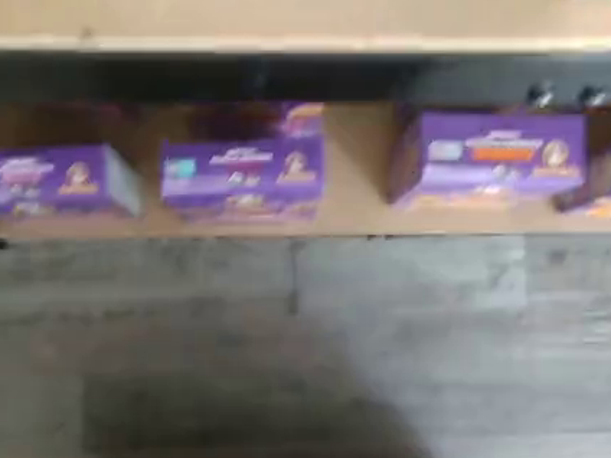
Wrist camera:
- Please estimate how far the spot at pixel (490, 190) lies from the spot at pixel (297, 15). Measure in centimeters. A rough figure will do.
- 53 centimeters
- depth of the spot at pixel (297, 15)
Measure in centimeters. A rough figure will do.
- 28 centimeters
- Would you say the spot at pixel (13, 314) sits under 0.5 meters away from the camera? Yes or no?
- no
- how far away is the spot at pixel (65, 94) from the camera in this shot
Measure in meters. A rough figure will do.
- 0.33 meters
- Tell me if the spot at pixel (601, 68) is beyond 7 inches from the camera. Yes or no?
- yes
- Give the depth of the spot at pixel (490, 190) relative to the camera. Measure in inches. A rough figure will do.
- 31 inches
